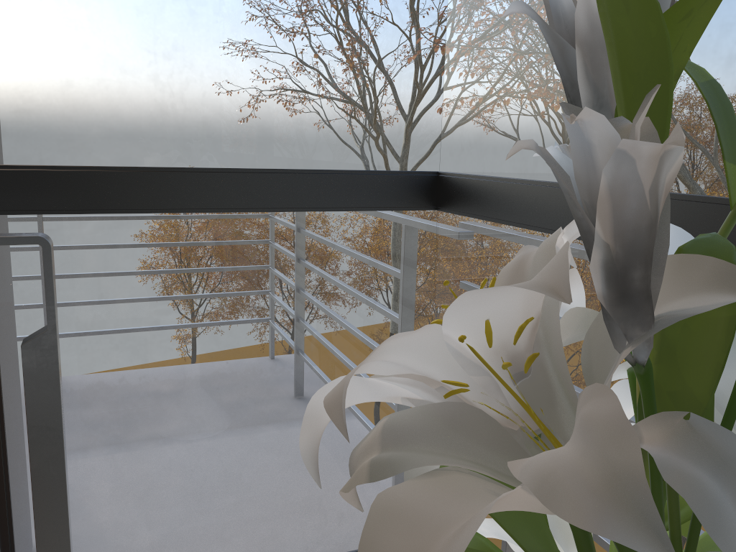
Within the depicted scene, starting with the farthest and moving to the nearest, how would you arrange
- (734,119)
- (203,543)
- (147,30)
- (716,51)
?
(203,543) → (147,30) → (716,51) → (734,119)

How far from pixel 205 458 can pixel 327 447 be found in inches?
48.7

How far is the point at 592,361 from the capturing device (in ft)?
0.99

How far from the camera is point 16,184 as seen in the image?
1.20m

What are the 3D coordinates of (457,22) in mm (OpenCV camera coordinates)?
(3024, -8347, 21539)

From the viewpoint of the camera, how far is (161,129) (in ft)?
11.7

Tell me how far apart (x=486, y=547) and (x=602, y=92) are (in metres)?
0.30

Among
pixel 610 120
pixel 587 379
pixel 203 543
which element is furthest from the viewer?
pixel 203 543

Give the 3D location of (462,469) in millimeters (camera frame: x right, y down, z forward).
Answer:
(44, 94, 299)

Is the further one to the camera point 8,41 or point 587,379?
point 8,41

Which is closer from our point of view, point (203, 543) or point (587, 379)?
point (587, 379)

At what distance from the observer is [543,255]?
0.33 metres

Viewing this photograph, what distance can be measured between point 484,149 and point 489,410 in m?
3.66

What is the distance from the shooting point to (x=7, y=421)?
4904mm

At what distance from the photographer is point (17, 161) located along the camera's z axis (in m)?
3.22

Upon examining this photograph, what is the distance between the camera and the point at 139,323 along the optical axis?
346 centimetres

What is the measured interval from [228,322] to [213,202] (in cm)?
596

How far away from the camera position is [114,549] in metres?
5.11

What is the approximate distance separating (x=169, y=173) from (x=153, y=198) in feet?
0.19

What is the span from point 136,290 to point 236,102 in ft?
4.16

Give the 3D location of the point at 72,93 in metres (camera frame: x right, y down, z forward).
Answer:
(-1.55, -0.92, 3.34)

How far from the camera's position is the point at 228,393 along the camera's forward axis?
673cm

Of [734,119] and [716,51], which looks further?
[716,51]
